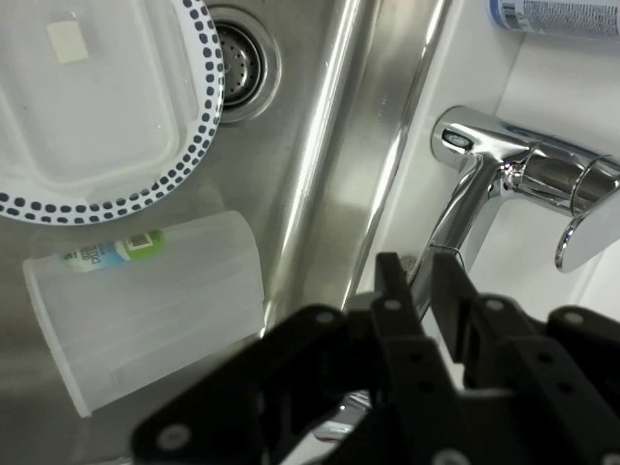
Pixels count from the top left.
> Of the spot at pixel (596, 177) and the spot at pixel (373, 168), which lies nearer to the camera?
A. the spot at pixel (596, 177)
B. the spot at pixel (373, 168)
A. the spot at pixel (596, 177)
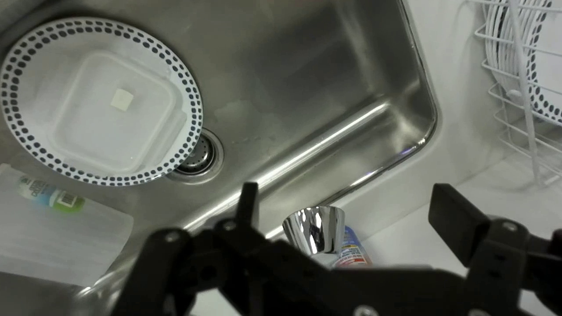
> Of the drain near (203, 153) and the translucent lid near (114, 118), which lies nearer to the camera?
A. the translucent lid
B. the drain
A. the translucent lid
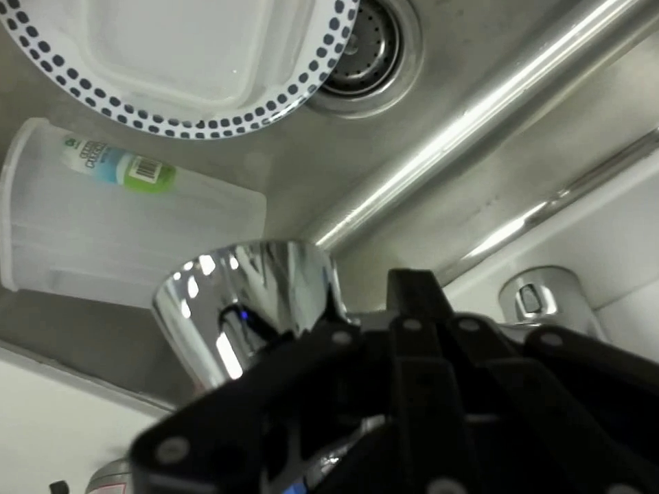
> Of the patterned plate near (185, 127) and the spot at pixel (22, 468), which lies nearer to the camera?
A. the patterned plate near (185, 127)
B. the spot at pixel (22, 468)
A. the patterned plate near (185, 127)
